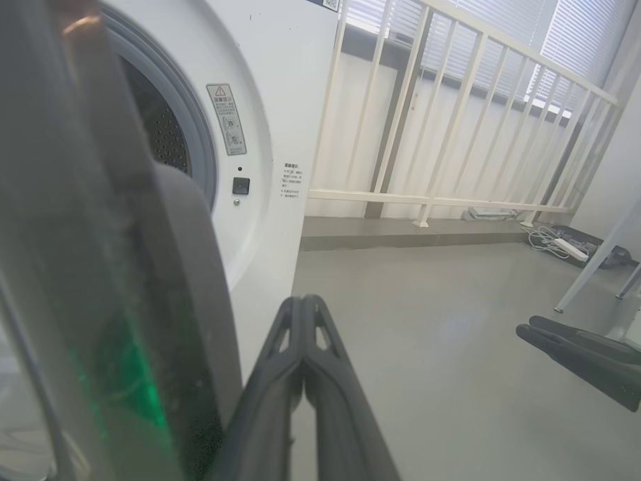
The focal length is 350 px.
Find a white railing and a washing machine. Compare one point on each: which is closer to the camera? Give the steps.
White railing: pixel (503, 173), depth ≈ 176.5 cm
Washing machine: pixel (225, 58), depth ≈ 38.0 cm
Comparison: 38.0 < 176.5
Answer: washing machine
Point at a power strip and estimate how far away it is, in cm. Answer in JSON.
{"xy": [559, 243], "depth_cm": 183.3}
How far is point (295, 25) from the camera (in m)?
0.397
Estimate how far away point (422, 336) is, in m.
1.030
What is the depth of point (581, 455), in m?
0.713
